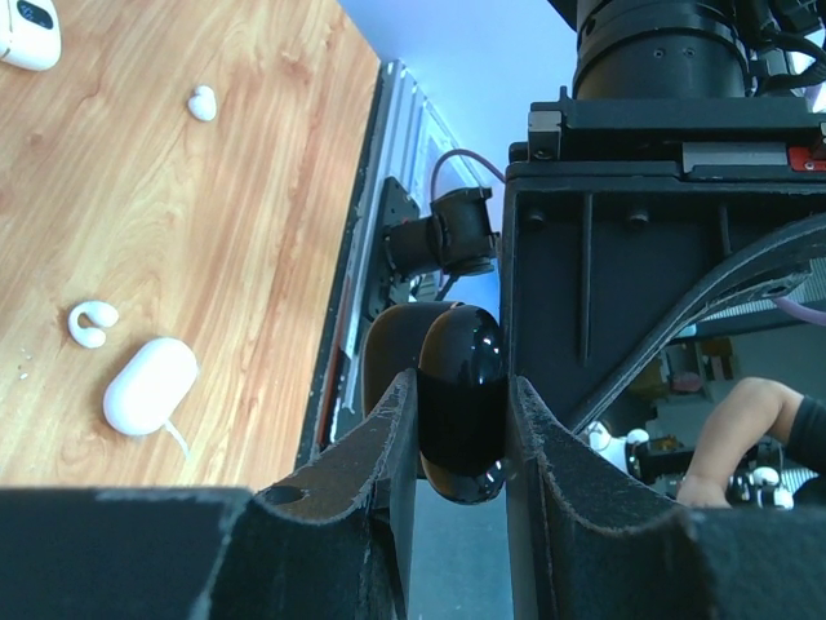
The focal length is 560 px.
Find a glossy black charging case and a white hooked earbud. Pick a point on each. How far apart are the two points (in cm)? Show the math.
Glossy black charging case: pixel (462, 395), depth ≈ 13.4 cm
White hooked earbud: pixel (92, 320), depth ≈ 33.2 cm
Gap in the image plane ≈ 22.6 cm
Depth gap = 33.2 − 13.4 = 19.8 cm
Straight-line distance = √(gap in the image plane² + depth gap²) = √(22.6² + 19.8²) = 30.0 cm
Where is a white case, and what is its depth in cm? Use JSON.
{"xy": [151, 384], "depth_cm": 34.0}
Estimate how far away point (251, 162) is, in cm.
48.6
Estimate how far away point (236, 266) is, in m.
0.451
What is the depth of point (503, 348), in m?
0.147
